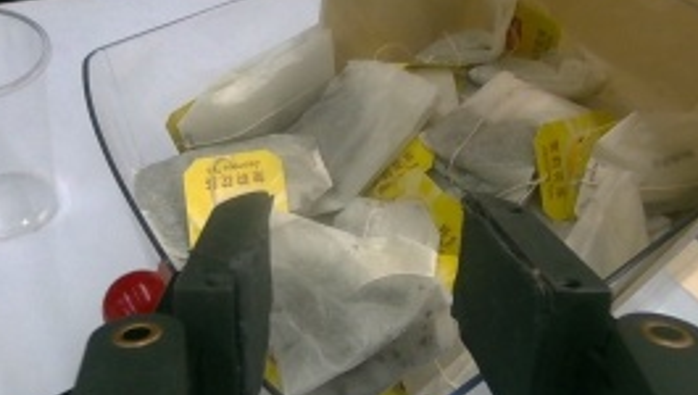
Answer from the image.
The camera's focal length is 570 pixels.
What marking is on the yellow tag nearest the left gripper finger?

Dark printed lettering

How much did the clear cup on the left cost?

Can't tell from the photo.

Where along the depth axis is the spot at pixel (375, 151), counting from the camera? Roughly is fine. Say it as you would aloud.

eighteen centimetres

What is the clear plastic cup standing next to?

The cup is standing next to a clear container filled with tea bags.

